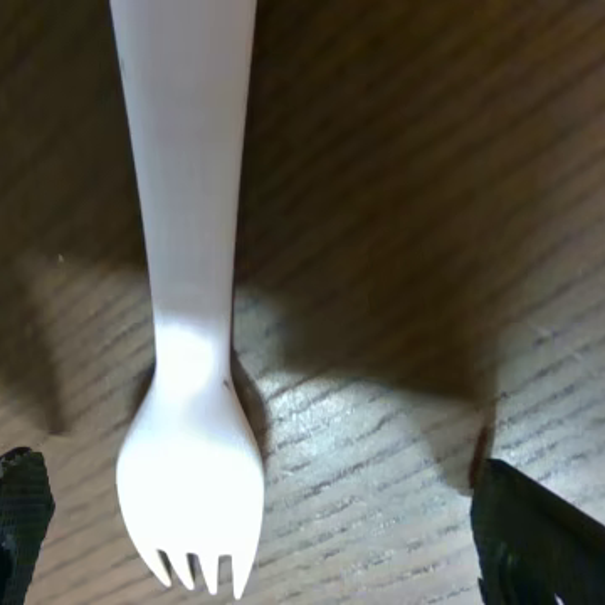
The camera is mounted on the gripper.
gripper-frame offset to the white fork? Answer in mm. 11 millimetres to the left / 7 millimetres up / 2 millimetres forward.
